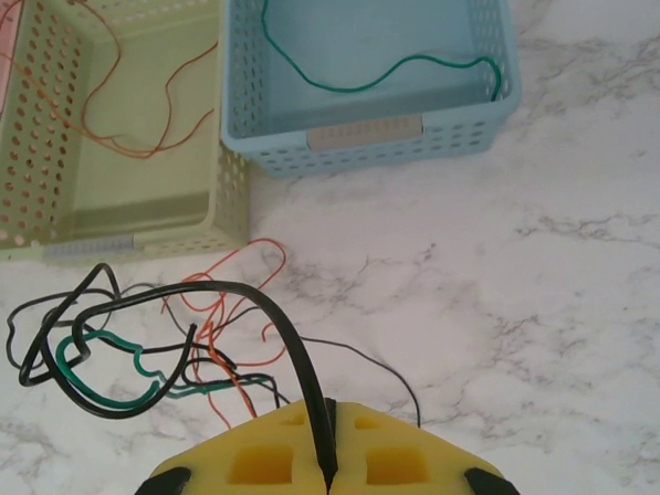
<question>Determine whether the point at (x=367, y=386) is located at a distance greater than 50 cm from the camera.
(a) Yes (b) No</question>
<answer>(b) No</answer>
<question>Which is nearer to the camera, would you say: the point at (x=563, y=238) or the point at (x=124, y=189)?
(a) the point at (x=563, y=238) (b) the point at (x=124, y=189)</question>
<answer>(a) the point at (x=563, y=238)</answer>
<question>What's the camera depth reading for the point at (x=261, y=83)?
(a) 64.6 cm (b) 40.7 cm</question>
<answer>(b) 40.7 cm</answer>
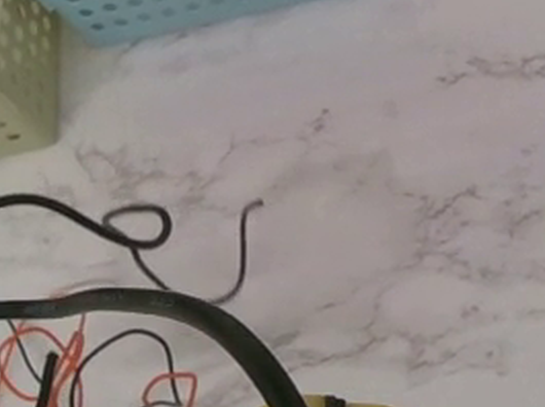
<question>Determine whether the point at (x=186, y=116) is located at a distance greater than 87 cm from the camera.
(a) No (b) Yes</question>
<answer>(a) No</answer>
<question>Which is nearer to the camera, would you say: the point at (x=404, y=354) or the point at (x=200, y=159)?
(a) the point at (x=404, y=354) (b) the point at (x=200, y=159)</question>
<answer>(a) the point at (x=404, y=354)</answer>
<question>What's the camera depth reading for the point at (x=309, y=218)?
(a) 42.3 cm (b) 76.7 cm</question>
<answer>(a) 42.3 cm</answer>
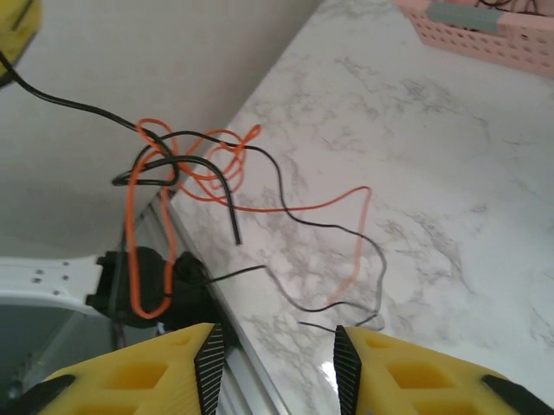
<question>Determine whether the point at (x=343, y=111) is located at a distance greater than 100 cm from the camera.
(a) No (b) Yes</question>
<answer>(a) No</answer>
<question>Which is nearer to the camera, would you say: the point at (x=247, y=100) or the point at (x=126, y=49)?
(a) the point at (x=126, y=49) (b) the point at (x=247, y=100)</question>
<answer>(a) the point at (x=126, y=49)</answer>
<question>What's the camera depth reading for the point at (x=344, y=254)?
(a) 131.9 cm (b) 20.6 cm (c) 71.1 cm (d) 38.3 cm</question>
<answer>(d) 38.3 cm</answer>
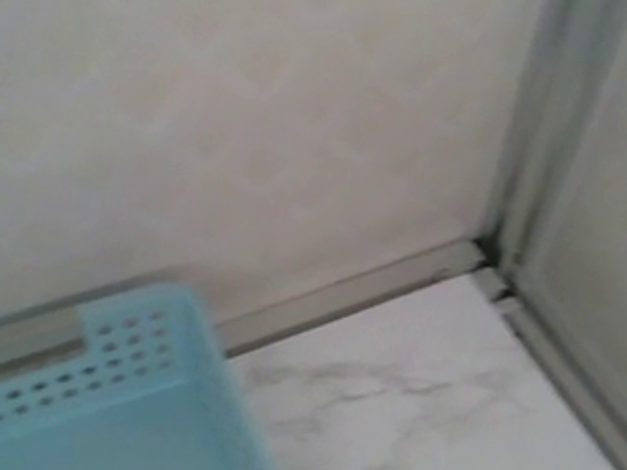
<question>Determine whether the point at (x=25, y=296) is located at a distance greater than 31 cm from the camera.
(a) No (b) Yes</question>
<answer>(b) Yes</answer>
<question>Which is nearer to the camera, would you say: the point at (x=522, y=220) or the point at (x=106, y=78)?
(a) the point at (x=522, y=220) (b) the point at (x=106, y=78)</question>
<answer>(b) the point at (x=106, y=78)</answer>
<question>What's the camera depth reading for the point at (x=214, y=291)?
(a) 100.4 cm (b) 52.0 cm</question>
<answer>(b) 52.0 cm</answer>
